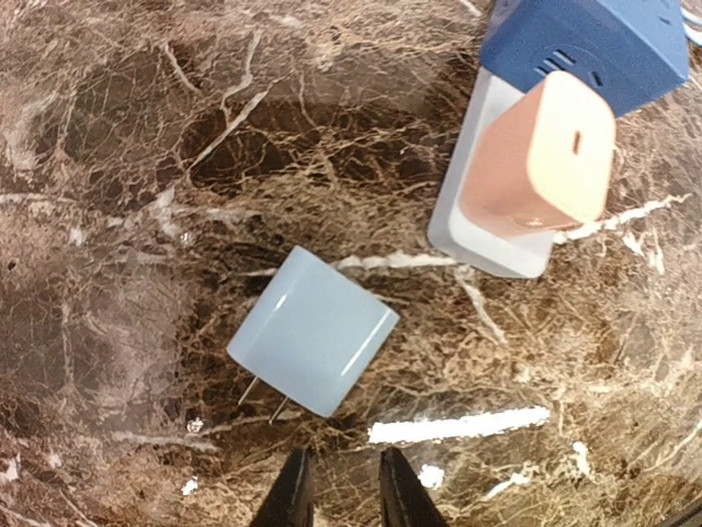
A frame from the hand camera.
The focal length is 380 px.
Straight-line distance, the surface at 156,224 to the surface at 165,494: 12 centimeters.
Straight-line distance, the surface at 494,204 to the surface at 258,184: 9 centimeters.
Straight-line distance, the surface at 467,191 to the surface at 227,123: 10 centimeters.
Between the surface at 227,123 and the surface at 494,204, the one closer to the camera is the surface at 494,204.
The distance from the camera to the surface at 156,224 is 14 centimeters.
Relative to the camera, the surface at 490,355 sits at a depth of 15 centimeters.
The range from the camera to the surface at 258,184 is 14 centimeters.
